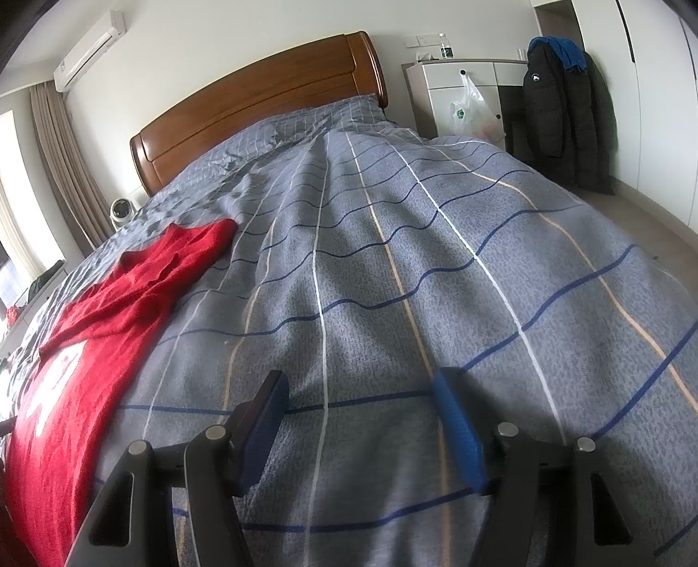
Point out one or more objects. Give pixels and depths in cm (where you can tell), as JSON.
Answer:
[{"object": "white cabinet", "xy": [457, 88], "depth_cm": 111.5}, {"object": "sweater", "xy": [96, 354]}, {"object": "wooden headboard", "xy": [258, 113], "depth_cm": 141.9}, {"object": "striped duvet", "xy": [448, 270], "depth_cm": 13.4}, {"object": "dark coat", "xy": [564, 113], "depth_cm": 93.3}]

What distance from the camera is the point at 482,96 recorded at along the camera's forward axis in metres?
1.122

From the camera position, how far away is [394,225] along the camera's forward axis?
0.185 meters

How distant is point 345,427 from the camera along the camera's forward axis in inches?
3.63

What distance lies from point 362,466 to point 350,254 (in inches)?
4.84

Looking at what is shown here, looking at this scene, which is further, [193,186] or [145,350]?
[193,186]

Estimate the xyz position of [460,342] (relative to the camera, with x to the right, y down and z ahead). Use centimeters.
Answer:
(4.4, 2.3, 10.5)

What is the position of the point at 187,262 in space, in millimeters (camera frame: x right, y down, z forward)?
(-152, -21, 237)

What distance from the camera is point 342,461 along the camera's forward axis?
3.20 inches

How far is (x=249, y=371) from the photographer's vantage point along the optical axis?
4.74 inches

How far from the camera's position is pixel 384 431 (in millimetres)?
88

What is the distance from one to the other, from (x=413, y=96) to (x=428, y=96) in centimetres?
32.0

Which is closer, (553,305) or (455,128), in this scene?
(553,305)

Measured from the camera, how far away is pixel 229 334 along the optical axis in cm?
14.9

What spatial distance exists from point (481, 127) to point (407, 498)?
1538 millimetres

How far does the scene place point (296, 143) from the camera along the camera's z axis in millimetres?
1053

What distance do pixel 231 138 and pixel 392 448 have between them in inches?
63.47

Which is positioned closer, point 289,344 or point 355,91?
point 289,344
